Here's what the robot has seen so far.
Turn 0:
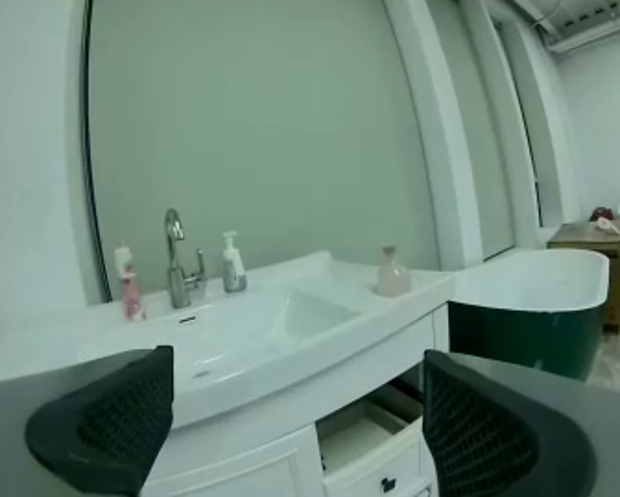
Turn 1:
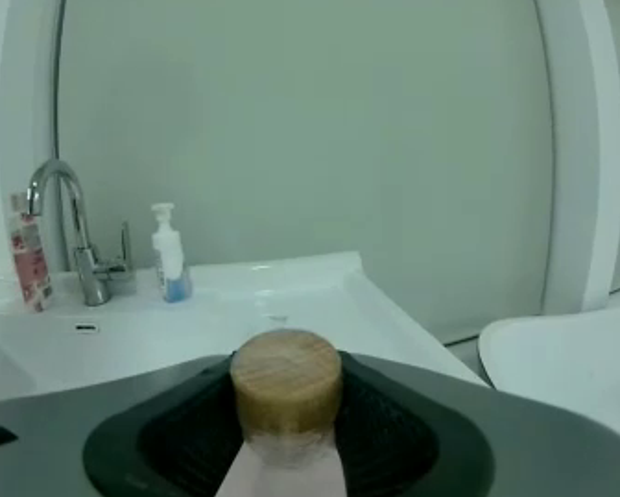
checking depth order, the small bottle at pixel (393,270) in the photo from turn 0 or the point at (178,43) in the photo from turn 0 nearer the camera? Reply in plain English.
The small bottle at pixel (393,270) in the photo from turn 0 sits closer.
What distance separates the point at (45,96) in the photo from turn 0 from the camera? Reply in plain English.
It's about 20.5 inches away.
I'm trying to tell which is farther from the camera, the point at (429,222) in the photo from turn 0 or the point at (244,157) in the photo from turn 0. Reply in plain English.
Looks like the point at (429,222) in the photo from turn 0.
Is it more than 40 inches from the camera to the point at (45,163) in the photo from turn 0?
no
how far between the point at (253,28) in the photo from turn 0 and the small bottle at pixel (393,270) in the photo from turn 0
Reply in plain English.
Best guess: 44.4 inches.
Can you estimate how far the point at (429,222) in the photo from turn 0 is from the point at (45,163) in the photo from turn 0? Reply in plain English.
Somewhere around 65.5 inches.
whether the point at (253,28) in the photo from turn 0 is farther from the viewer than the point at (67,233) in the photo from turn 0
yes
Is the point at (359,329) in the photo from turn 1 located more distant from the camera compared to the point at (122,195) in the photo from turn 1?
no
